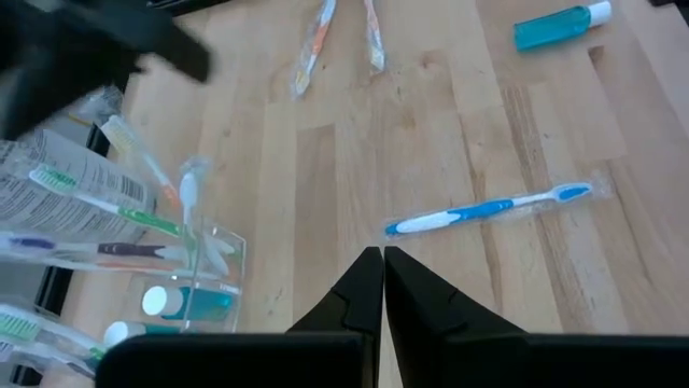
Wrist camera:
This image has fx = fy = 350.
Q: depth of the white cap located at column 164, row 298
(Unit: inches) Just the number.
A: 10.8
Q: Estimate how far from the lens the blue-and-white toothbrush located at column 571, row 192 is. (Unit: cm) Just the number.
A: 30.4
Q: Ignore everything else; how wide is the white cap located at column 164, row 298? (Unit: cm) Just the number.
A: 2.1
